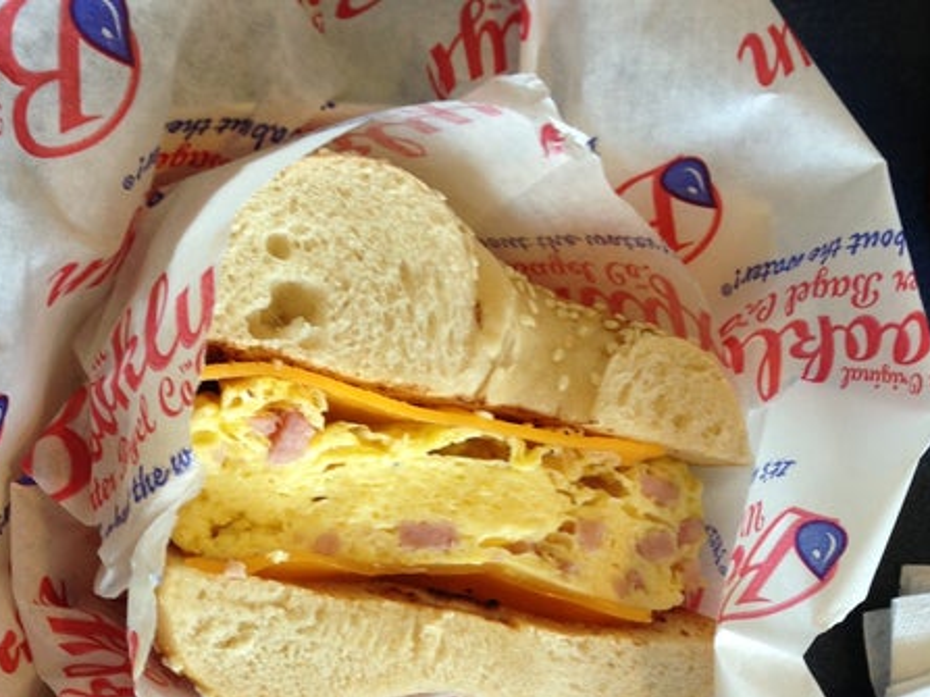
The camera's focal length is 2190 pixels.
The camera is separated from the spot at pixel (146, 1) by 35 centimetres.
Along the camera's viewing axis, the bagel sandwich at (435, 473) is 38 centimetres out.
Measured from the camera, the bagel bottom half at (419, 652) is 38 centimetres away.
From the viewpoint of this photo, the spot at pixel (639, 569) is 40 centimetres away.
